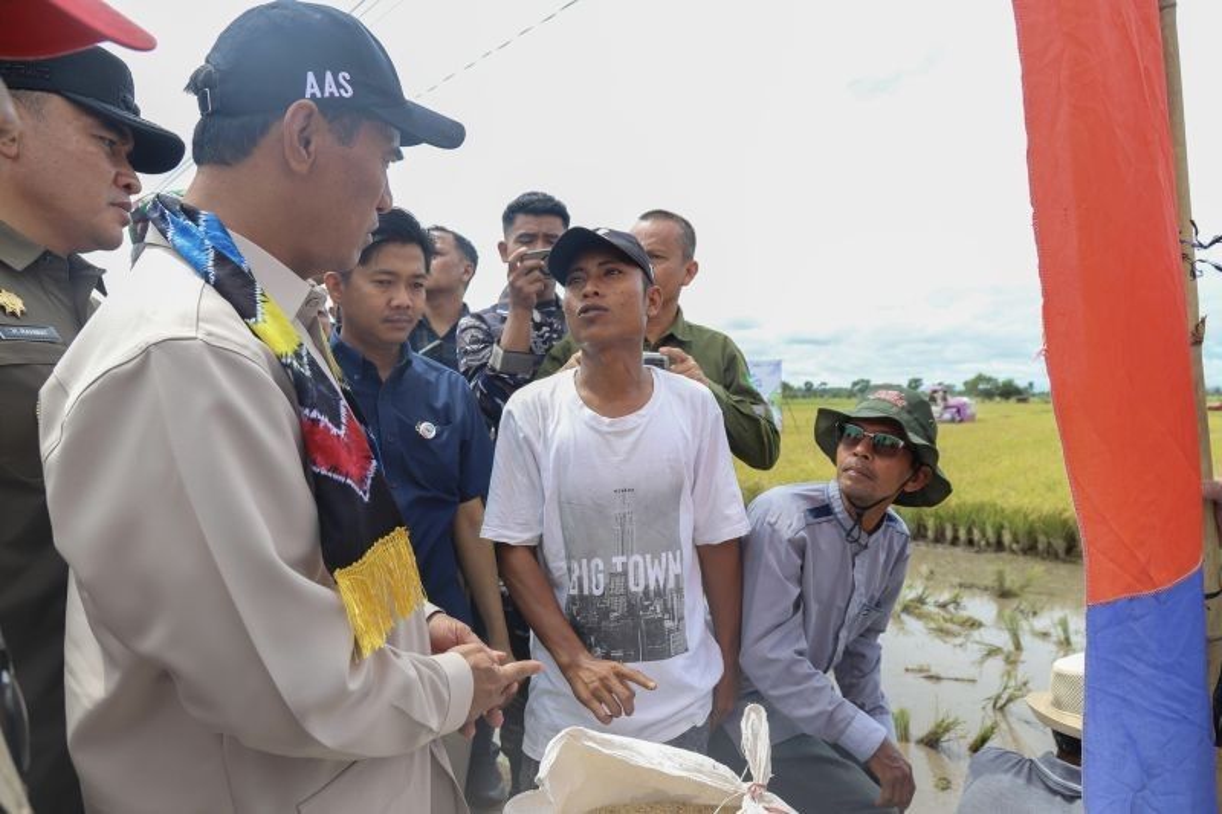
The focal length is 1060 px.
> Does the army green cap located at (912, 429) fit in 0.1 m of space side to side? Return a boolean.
false
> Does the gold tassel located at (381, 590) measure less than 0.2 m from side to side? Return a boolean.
true
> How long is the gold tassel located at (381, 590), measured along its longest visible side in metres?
0.14 m
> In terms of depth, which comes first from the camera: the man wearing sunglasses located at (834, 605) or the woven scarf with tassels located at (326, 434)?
the woven scarf with tassels
